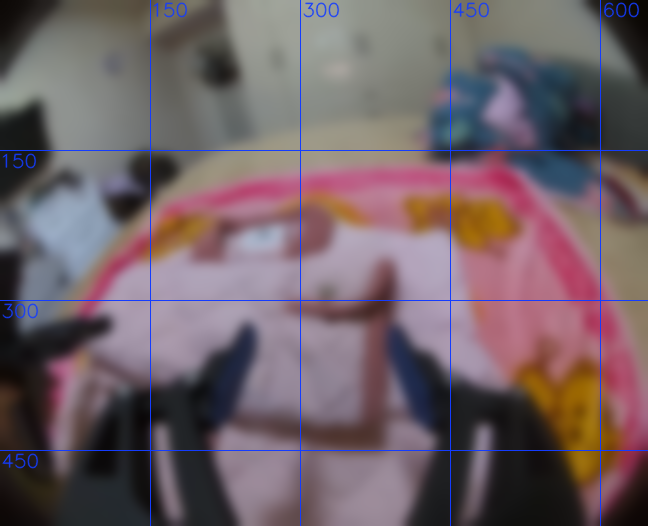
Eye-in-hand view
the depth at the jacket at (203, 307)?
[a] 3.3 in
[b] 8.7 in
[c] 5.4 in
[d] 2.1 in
[b]
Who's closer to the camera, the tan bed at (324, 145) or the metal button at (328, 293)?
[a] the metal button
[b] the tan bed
[a]
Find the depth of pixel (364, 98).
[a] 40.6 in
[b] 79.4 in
[b]
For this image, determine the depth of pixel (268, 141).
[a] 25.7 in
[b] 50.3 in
[b]
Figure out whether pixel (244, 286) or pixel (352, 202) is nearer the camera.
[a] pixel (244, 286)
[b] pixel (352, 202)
[a]
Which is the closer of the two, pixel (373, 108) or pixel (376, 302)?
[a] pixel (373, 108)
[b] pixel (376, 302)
[b]
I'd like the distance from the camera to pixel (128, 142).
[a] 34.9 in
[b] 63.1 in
[b]
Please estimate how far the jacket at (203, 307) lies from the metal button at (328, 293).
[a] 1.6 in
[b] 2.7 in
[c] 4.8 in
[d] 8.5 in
[c]
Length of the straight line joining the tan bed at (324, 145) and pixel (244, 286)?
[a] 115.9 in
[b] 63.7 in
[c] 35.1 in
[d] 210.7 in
[c]
